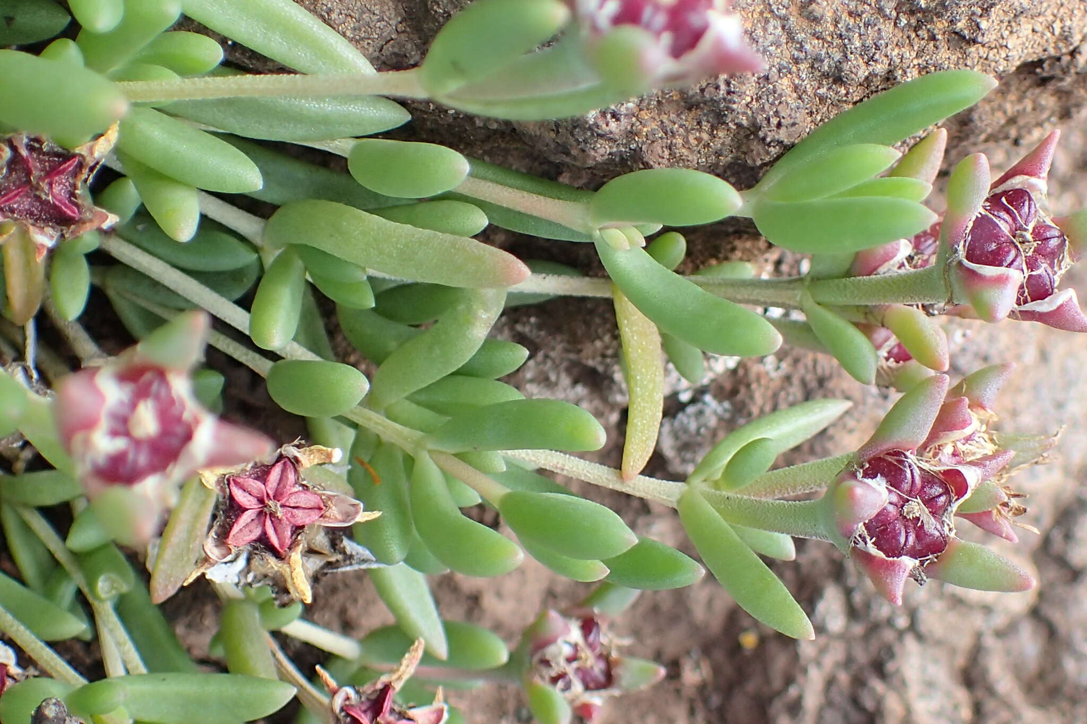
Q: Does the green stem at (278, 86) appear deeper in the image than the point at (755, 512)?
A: nope
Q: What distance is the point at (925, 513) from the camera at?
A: roughly 11.1 cm
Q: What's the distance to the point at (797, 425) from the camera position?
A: roughly 14.0 cm
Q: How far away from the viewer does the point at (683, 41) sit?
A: roughly 8.6 cm
